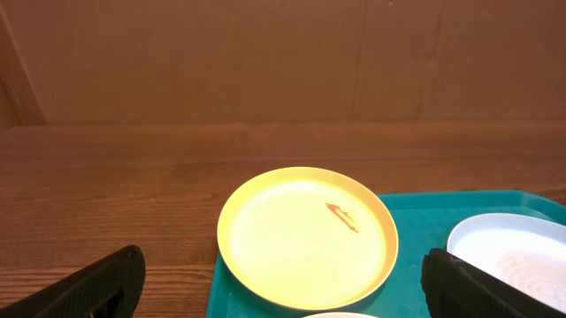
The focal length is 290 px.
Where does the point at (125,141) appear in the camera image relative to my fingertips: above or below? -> Above.
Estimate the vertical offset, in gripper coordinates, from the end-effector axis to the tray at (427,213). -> 0.145 meters down.
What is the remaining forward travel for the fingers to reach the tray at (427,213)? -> About 0.221 meters.
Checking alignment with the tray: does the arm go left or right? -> Right.
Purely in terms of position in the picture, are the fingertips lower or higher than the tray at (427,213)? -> Lower.
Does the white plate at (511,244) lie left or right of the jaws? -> Right.
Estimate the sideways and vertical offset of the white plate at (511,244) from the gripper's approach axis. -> 0.248 meters to the right, 0.146 meters down.
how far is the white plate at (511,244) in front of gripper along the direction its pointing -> About 0.167 meters.
